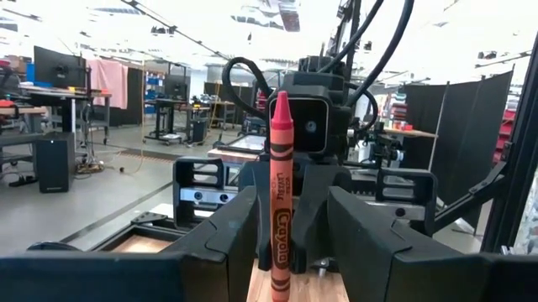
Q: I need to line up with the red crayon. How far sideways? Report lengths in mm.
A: Left by 6 millimeters.
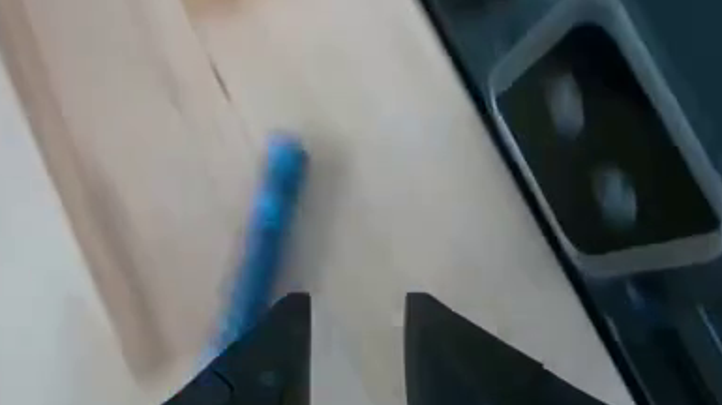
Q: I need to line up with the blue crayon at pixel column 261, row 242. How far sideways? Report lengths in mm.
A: Left by 19 millimeters.
